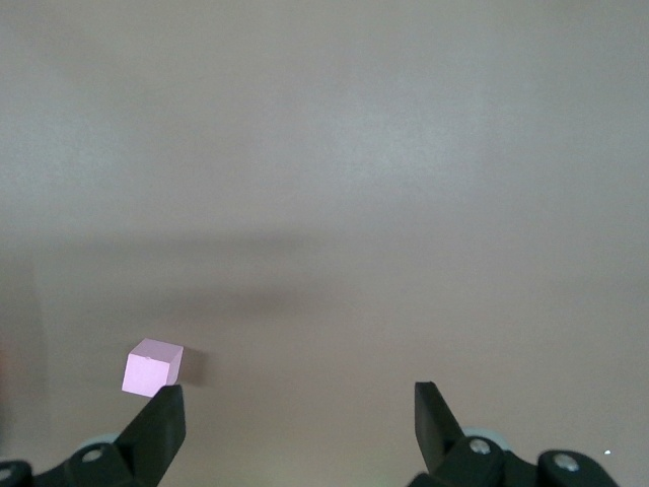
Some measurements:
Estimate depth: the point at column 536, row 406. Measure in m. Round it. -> 0.64 m
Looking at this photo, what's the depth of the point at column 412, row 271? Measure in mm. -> 605 mm
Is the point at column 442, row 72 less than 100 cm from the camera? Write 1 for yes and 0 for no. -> 1
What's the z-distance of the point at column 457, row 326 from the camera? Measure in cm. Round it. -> 62 cm
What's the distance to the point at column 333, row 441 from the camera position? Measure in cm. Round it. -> 65 cm
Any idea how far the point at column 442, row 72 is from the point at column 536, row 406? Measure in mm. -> 550 mm
